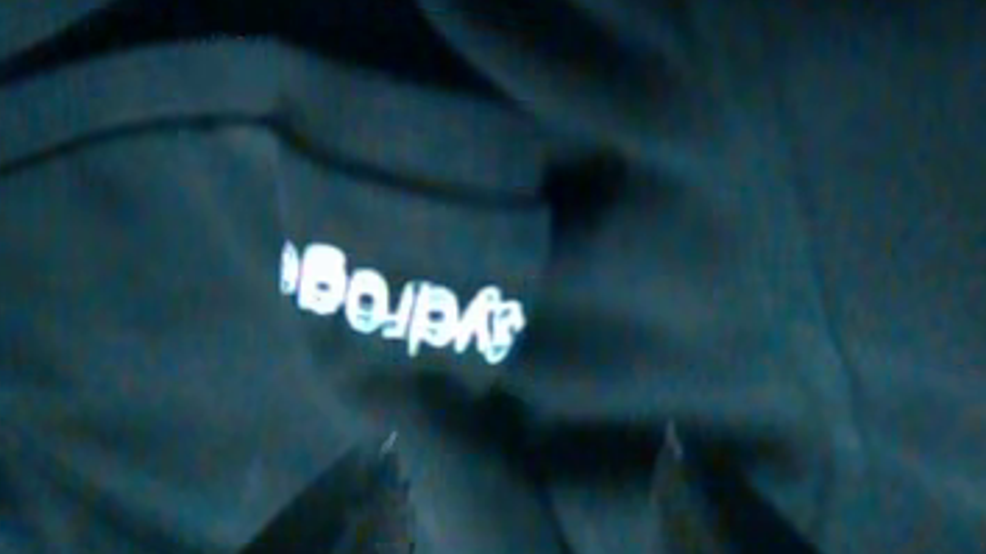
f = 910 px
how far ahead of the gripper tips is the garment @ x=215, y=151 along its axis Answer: 7.6 cm
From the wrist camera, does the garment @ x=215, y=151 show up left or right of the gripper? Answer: Left
